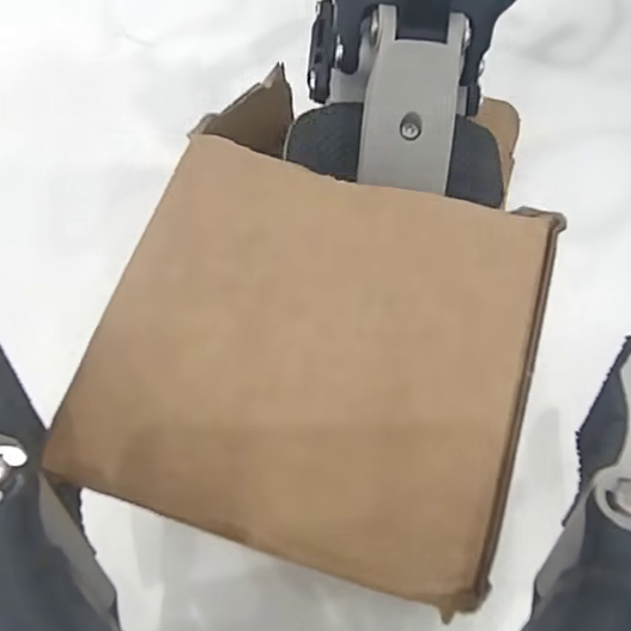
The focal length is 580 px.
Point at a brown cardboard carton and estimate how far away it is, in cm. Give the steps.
Position in the image: (304, 374)
Opposite edges: (131, 258), (523, 401)
Size in the image = sqrt((523 - 131)^2 + (401 - 258)^2) = 417 px
Actual size: about 8.3 cm
Distance from the camera = focal length * actual size / size in the image = 580 * 8.3 / 417 = 11.5 cm
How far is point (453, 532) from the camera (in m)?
0.099
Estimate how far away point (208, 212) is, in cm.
12.2
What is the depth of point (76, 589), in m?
0.071
